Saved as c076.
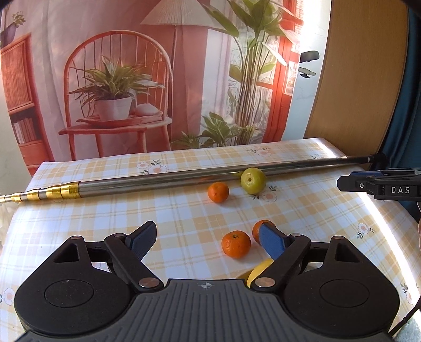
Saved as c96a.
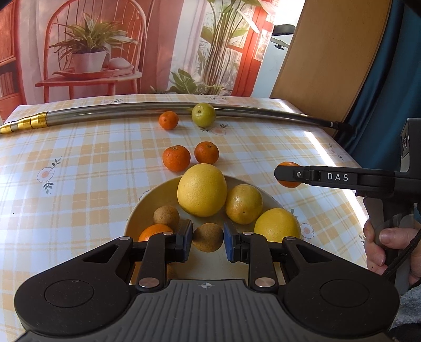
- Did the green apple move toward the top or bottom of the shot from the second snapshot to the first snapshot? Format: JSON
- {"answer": "bottom"}
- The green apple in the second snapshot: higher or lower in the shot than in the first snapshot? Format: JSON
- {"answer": "higher"}
